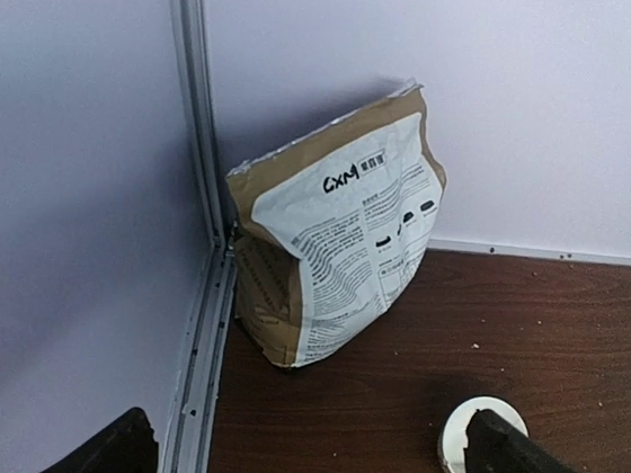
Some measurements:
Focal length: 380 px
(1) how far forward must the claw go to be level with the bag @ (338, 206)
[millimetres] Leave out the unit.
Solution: 271
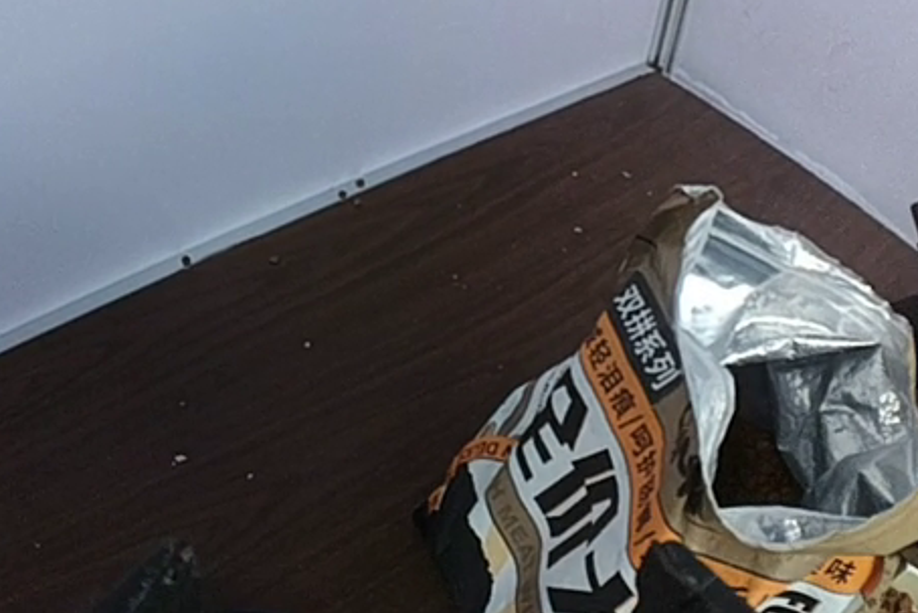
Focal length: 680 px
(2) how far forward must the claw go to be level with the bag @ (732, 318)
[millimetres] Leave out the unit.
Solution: 170
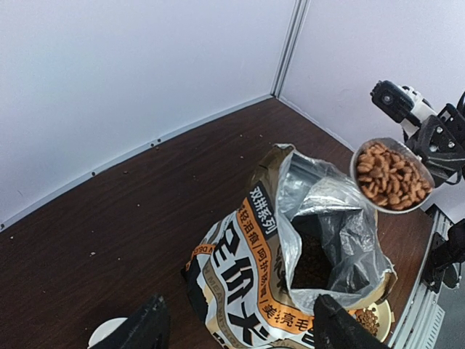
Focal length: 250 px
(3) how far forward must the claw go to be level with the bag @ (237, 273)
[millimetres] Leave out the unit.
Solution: 88
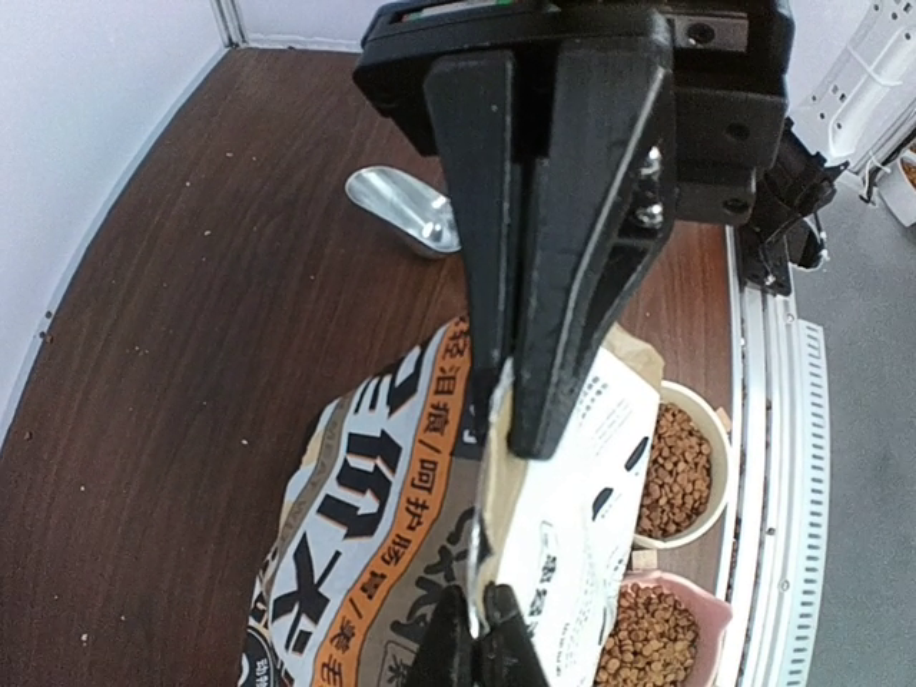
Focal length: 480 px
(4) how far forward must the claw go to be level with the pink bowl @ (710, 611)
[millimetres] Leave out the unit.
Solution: 123
